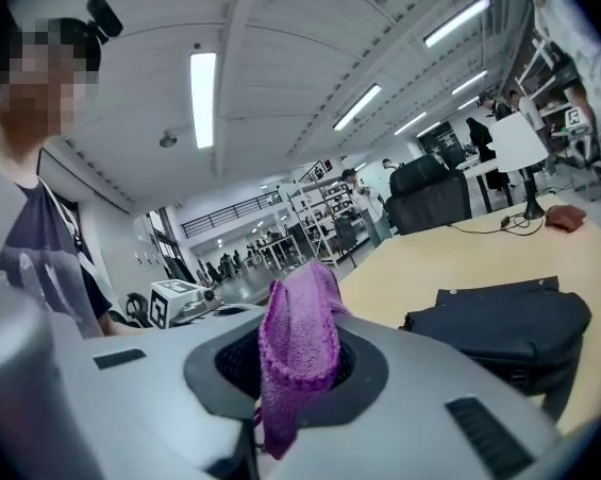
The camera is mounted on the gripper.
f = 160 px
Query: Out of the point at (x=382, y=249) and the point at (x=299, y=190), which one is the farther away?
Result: point at (x=299, y=190)
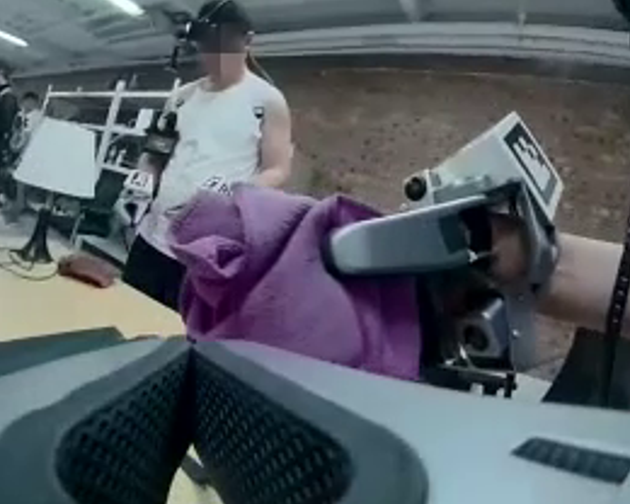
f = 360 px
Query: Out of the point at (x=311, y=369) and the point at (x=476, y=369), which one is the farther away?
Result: point at (x=476, y=369)
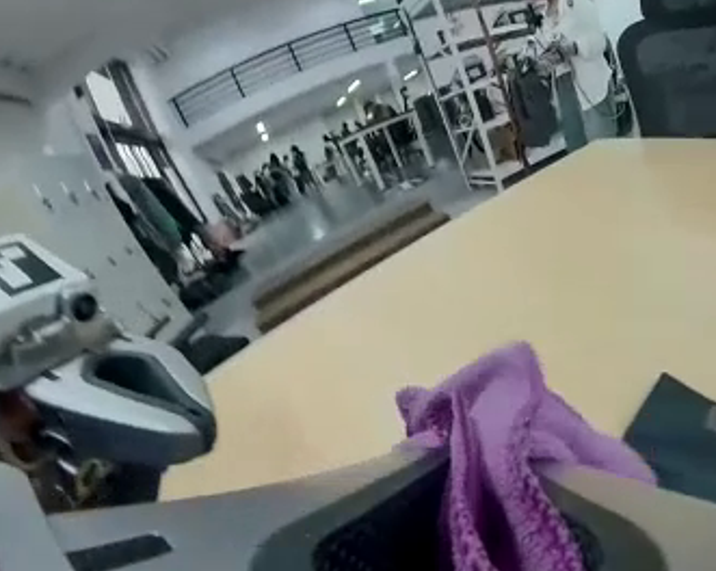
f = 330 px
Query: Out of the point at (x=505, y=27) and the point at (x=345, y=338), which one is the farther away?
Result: point at (x=505, y=27)
